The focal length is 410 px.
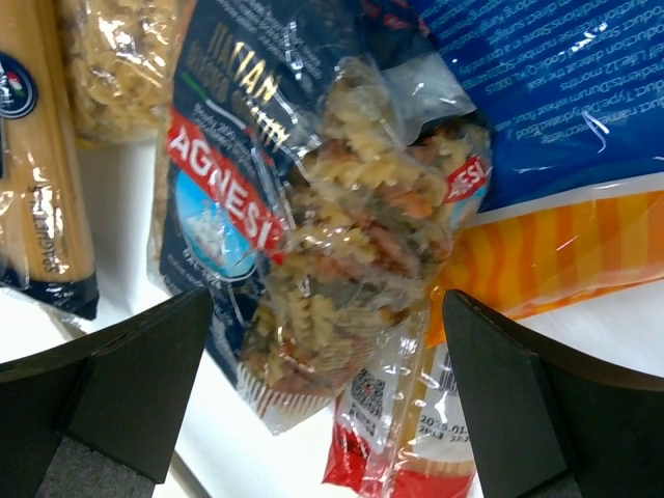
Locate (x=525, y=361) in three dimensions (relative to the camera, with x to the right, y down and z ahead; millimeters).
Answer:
(38, 24, 83)

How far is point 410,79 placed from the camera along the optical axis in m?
0.125

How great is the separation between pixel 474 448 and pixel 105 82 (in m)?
0.232

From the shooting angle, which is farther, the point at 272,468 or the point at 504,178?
the point at 272,468

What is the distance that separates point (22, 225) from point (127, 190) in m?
0.063

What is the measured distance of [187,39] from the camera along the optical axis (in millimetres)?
131

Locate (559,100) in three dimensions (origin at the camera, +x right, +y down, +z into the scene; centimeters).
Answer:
(6.5, -4.4, 12.0)

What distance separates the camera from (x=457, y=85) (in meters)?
0.127

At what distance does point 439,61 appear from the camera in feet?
0.420

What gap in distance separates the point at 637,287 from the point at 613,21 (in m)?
0.119

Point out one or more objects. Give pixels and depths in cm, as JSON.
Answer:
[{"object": "spiral pasta bag", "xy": [341, 228], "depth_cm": 12.2}, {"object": "blue bag", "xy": [560, 73], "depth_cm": 11.8}, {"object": "red packet", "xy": [415, 446], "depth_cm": 19.7}]

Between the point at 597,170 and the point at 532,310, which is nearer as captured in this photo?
the point at 597,170

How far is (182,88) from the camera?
0.137m

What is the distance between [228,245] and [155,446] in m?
0.067

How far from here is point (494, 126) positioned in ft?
0.434

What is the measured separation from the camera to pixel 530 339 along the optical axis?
9.5 cm

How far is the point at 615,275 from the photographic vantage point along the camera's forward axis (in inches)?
5.29
